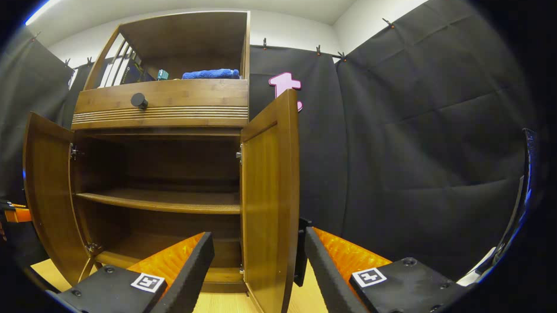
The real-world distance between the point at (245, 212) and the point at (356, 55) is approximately 1.348 meters.
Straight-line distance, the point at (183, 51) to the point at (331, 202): 1.305 meters.
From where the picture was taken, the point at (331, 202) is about 1.113 meters away.
